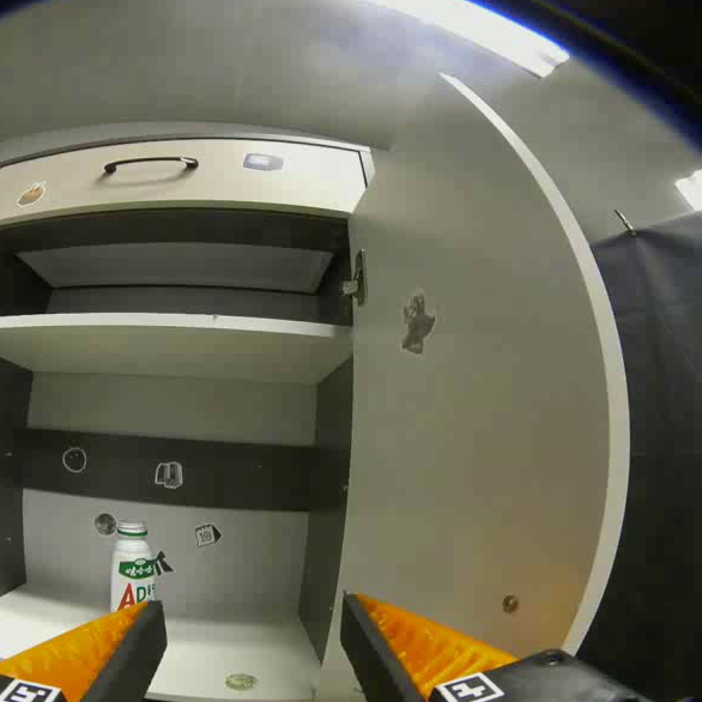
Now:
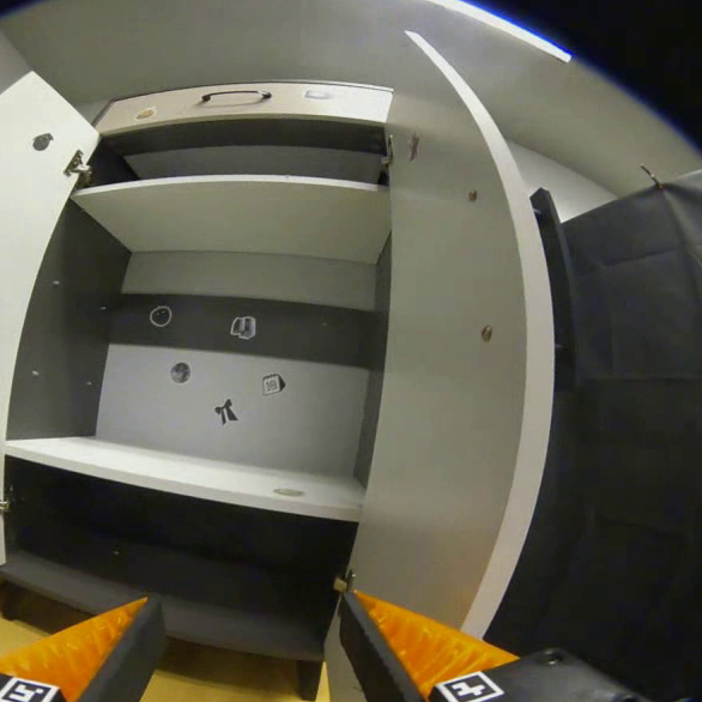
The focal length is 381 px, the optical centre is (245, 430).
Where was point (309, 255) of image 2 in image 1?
[241, 380]
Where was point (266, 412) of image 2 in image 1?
[202, 565]
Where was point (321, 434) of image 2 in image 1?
[263, 586]
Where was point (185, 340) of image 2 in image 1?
[105, 488]
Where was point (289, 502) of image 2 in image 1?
[240, 699]
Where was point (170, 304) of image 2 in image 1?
[84, 446]
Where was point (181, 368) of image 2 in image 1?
[105, 519]
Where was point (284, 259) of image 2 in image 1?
[211, 385]
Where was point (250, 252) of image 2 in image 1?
[171, 376]
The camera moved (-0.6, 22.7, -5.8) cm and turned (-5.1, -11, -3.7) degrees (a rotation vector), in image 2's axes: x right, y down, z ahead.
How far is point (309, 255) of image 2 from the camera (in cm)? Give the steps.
Match in image 1: (241, 380)
Lens distortion: too large to triangulate
Depth by eye ≈ 62.7 cm
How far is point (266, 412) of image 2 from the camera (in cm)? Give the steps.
Match in image 1: (202, 565)
Lens distortion: too large to triangulate
Depth by eye ≈ 65.9 cm
